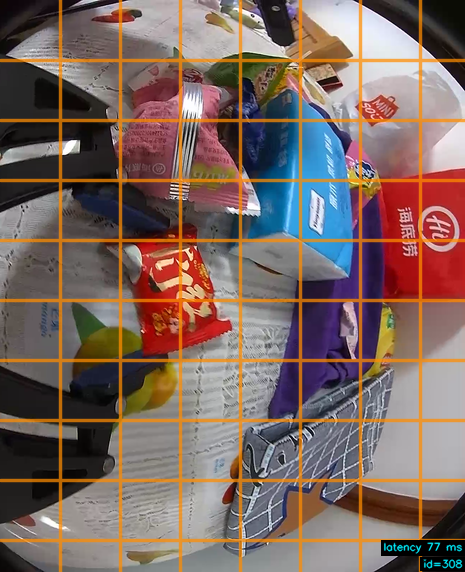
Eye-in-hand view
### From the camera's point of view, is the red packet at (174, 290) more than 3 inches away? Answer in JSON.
{"result": true}

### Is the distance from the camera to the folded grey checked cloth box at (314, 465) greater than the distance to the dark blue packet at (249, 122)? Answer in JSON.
{"result": true}

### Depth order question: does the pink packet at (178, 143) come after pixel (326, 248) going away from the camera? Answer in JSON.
{"result": false}

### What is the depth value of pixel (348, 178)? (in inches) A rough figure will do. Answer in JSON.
{"result_in": 9}

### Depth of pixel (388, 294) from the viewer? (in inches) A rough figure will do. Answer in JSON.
{"result_in": 12}

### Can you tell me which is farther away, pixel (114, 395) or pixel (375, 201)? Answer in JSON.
{"result": "pixel (375, 201)"}

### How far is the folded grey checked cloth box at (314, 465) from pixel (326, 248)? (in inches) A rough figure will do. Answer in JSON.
{"result_in": 11}

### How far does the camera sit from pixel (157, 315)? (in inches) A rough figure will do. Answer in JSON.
{"result_in": 4}

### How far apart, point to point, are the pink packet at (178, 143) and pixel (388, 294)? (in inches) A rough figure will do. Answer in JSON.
{"result_in": 15}

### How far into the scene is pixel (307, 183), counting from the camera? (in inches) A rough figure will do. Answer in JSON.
{"result_in": 5}

